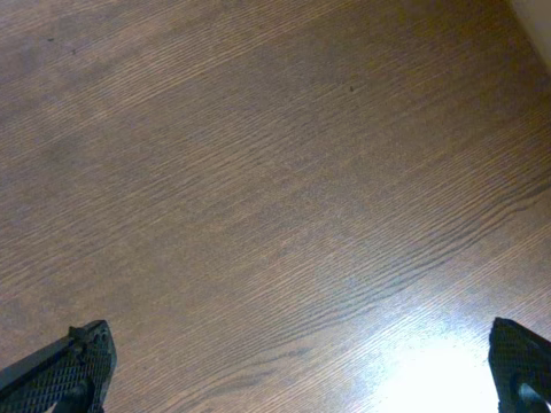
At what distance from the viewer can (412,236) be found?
358 millimetres

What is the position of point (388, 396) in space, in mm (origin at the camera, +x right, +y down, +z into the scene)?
(105, 176, 338)

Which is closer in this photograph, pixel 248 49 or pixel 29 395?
pixel 29 395

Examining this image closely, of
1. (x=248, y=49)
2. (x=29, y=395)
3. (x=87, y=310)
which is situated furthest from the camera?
(x=248, y=49)

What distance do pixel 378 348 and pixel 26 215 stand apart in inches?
13.25

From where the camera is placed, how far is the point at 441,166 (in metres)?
0.369

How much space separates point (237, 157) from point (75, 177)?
0.475 feet

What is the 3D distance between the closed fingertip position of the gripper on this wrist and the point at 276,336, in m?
0.256

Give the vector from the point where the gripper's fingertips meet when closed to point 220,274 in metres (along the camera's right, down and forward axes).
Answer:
(-0.053, 0.027, 0.245)

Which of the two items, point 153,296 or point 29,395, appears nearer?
point 29,395

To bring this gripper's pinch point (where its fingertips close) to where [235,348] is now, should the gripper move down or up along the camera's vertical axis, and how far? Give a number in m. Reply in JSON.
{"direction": "down", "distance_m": 0.092}

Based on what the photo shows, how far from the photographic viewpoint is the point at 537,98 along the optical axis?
0.387 m

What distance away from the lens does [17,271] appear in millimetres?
327

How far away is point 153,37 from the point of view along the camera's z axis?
1.183ft

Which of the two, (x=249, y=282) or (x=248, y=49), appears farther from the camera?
(x=248, y=49)

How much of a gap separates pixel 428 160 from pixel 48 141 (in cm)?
35.9

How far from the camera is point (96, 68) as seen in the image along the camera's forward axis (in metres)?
0.353

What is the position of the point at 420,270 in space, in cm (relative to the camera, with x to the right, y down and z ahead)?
(14.1, 6.2, 35.4)

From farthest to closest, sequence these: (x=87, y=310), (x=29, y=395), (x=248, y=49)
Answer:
1. (x=248, y=49)
2. (x=87, y=310)
3. (x=29, y=395)

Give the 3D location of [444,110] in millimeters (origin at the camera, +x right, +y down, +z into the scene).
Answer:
(176, -99, 376)

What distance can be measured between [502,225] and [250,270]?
25.7cm

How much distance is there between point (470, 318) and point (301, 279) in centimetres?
17.1

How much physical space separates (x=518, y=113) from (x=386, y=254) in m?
0.213

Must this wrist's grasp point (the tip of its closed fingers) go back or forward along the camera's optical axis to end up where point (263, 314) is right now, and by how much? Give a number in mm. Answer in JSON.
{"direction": "forward", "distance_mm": 243}

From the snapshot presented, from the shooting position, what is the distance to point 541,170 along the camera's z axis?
0.377 m

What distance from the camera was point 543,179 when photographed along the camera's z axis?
376mm

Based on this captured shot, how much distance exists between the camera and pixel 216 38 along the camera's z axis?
0.365 metres
